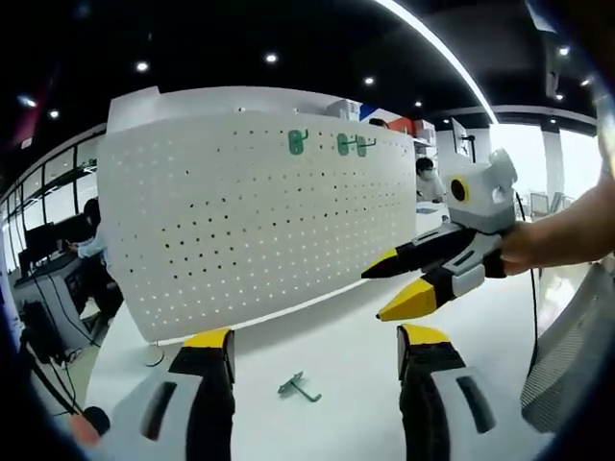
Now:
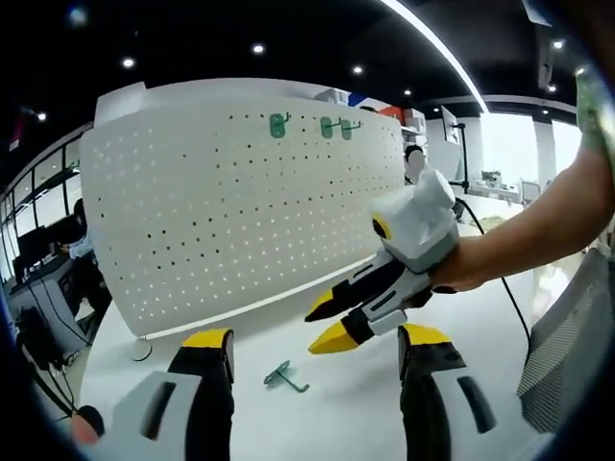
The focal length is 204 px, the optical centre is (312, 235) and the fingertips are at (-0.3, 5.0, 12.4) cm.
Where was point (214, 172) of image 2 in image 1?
[233, 186]
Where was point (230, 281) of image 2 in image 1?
[245, 293]
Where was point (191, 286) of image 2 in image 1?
[207, 297]
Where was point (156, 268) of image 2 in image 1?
[172, 277]
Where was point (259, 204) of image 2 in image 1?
[277, 219]
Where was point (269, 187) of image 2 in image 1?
[287, 203]
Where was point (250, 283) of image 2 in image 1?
[265, 296]
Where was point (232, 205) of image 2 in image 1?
[250, 219]
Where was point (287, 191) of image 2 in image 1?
[305, 207]
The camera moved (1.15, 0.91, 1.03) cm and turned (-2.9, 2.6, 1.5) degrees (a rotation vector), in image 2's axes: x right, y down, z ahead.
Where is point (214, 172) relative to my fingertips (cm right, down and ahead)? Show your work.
Same point in image 1: (233, 186)
Lens distortion: too large to triangulate
Estimated depth ≈ 26.9 cm
Right of the camera ≈ -14.7 cm
Down from the camera ≈ -9.4 cm
From the fingertips = (right, down, depth) − fingertips = (-14.7, -9.4, 26.9) − (-0.3, 5.0, 12.4) = (-14.4, -14.4, 14.5) cm
Between the fingers? no
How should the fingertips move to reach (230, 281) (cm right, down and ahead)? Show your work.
Same point in image 1: (245, 293)
Lens distortion: small
Without the rotation = (245, 293) rotated by (2.9, -2.6, -1.5) degrees = (237, 285)
Shift in x = 237 − 230 = 7 px, too small to triangulate
Estimated depth ≈ 31.9 cm
Right of the camera ≈ -14.0 cm
Down from the camera ≈ 7.9 cm
From the fingertips = (right, down, depth) − fingertips = (-14.0, 7.9, 31.9) − (-0.3, 5.0, 12.4) = (-13.7, 2.9, 19.5) cm
Between the fingers? no
